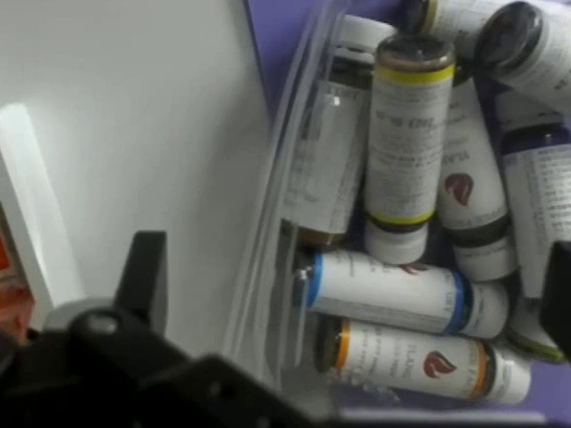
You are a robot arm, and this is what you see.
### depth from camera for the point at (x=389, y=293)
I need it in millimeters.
252 millimetres.

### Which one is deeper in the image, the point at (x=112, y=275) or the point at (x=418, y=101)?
That would be the point at (x=112, y=275).

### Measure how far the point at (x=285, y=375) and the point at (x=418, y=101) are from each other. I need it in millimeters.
Estimated: 122 millimetres.

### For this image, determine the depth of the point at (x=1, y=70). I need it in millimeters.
236 millimetres.

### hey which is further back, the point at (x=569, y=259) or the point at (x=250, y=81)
The farther one is the point at (x=250, y=81).

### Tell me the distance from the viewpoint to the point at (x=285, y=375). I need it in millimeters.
Depth: 276 millimetres.

